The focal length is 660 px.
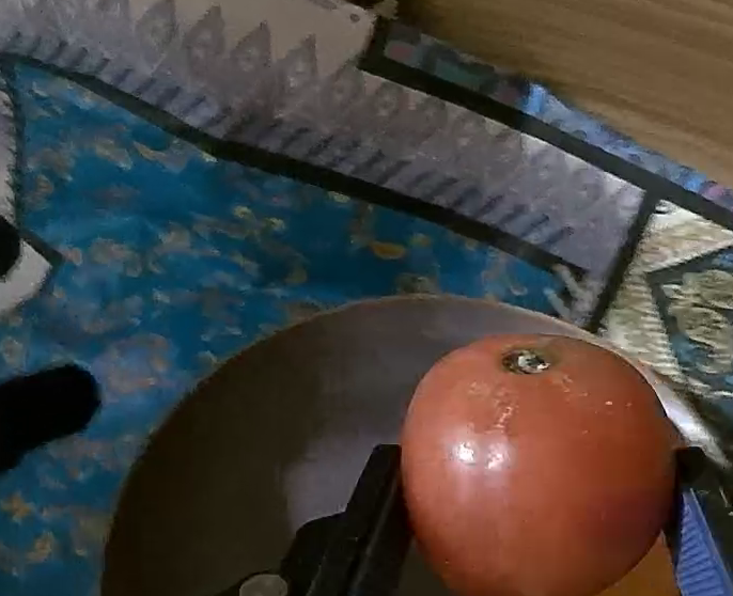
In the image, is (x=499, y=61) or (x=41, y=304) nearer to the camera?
(x=499, y=61)

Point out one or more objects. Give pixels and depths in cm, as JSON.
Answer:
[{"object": "dark round plate", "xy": [212, 453], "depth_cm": 20.9}, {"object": "red tomato", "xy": [537, 474], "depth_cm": 8.7}]

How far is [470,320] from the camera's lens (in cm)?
22.4

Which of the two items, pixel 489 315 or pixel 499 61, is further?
pixel 499 61

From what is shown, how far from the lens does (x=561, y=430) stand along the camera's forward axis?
8.9 cm

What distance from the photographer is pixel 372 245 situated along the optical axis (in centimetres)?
25.7

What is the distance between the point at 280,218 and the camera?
24.7 cm

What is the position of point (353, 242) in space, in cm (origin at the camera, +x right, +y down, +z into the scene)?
(-0.5, -2.1, 25.5)

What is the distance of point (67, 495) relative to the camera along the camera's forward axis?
221 mm

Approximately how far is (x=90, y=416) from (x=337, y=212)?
0.13 metres

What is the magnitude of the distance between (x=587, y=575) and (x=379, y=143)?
0.600ft

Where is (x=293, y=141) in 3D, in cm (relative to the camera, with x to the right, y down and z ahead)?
(-2.8, -5.5, 23.3)

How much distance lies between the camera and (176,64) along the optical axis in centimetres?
21.2

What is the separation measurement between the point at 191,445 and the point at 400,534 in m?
0.12

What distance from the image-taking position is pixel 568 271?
0.25 meters

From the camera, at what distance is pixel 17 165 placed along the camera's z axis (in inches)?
10.94

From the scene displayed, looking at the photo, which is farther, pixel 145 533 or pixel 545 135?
pixel 545 135

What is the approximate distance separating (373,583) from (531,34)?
0.736 feet
